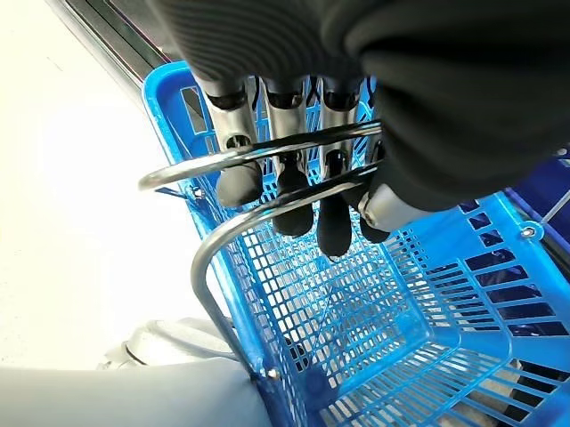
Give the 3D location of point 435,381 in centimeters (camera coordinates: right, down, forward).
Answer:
(16.7, 17.6, 32.4)

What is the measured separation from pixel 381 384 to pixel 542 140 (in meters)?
0.367

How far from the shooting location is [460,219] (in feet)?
1.039

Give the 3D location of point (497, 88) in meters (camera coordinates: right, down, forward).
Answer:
(0.035, -0.024, 0.047)

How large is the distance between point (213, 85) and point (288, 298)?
32.9 centimetres

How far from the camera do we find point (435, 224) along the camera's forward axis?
353 millimetres

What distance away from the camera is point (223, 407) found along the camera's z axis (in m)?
0.148

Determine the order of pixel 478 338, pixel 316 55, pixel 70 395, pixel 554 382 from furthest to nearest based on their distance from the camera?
pixel 478 338
pixel 554 382
pixel 70 395
pixel 316 55

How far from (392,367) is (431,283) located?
12.7 cm

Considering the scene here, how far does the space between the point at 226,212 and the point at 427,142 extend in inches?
12.00

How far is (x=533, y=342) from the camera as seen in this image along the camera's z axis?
0.281m

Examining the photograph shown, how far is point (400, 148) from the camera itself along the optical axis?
0.066 m

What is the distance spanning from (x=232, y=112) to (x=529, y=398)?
14.57 inches

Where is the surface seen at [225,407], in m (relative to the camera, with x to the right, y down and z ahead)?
(-0.035, 0.095, 0.149)

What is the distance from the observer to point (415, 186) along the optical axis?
76 millimetres

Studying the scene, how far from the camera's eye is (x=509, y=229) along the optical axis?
267 millimetres

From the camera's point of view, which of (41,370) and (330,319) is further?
(330,319)

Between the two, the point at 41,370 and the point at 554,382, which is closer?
the point at 41,370

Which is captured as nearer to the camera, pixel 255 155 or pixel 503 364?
pixel 255 155

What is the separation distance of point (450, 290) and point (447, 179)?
356 mm

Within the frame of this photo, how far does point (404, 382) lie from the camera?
1.121 ft

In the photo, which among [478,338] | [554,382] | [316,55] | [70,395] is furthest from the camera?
[478,338]

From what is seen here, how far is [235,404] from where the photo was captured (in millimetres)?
157
